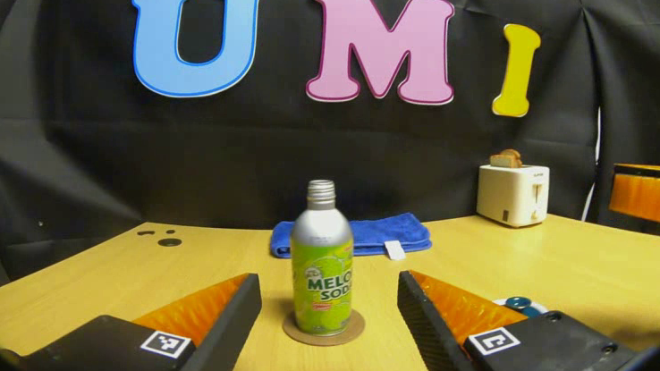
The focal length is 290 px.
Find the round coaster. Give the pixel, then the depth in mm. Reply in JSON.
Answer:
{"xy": [329, 340], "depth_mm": 273}

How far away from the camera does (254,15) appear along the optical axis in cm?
49.5

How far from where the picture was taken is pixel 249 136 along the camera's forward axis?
575 mm

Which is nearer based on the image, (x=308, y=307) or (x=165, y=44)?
(x=308, y=307)

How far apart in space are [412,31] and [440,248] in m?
0.561

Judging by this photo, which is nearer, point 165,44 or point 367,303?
point 367,303

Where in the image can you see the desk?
[587, 274]

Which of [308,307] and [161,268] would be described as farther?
[161,268]

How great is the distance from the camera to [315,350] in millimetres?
255

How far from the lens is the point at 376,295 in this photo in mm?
373

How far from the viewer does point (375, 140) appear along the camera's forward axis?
63.3 centimetres

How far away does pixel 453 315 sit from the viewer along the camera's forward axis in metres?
0.103

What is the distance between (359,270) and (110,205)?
59.6 centimetres

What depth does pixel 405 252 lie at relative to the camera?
529mm

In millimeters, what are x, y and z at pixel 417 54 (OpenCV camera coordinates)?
(210, -343, 588)

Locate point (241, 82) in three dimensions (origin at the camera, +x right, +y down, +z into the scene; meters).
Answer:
(-0.186, -0.237, 0.536)

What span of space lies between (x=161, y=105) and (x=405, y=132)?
557mm

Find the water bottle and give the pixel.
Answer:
[322,260]

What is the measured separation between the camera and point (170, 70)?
0.492 meters

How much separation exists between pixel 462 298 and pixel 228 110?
0.563 m
